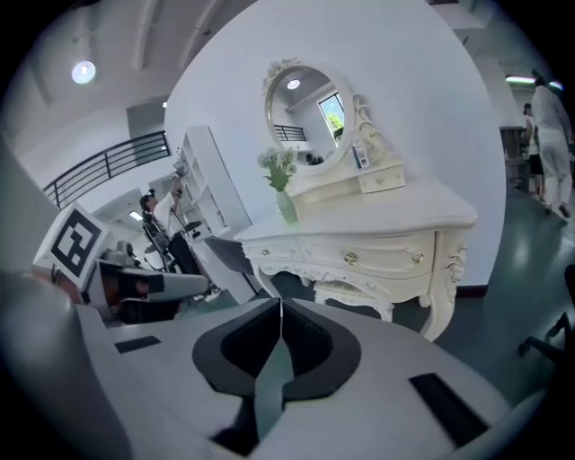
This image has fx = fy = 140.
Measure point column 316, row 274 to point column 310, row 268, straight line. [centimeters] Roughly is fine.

3 cm

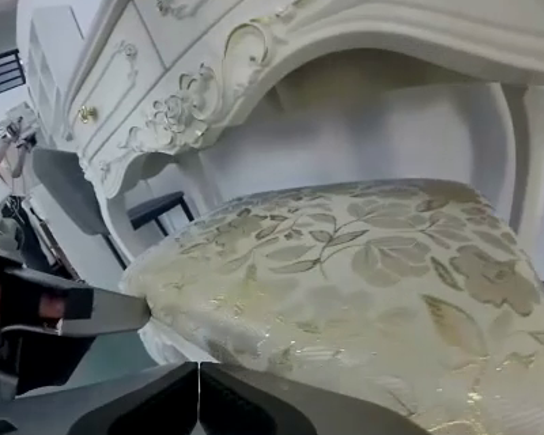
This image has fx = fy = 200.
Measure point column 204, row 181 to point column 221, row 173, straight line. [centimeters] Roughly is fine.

8 cm

